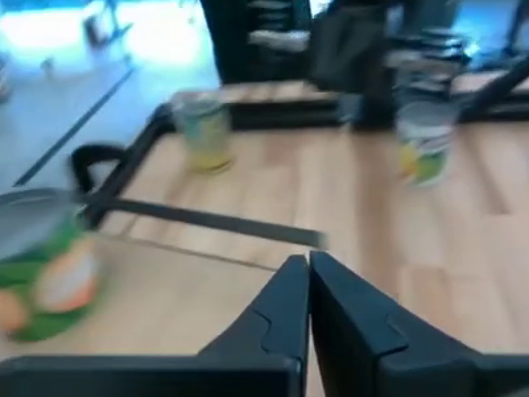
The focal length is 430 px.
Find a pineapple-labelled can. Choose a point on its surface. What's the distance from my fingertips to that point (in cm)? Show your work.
Where the fingertips would meet: at (305, 272), depth ≈ 11.0 cm
Pineapple-labelled can: at (426, 118), depth ≈ 48.7 cm
Forward = object depth - fingertip depth = 48.7 - 11.0 = 37.7 cm
Right of the fingertips ≈ 17.4 cm
Down from the fingertips ≈ -11.0 cm
Straight-line distance = √(forward² + right² + down²) = √(37.7² + 17.4² + (-11.0)²) = 43.0 cm
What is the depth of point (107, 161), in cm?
61.5
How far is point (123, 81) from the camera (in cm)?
326.1
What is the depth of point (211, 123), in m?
0.558
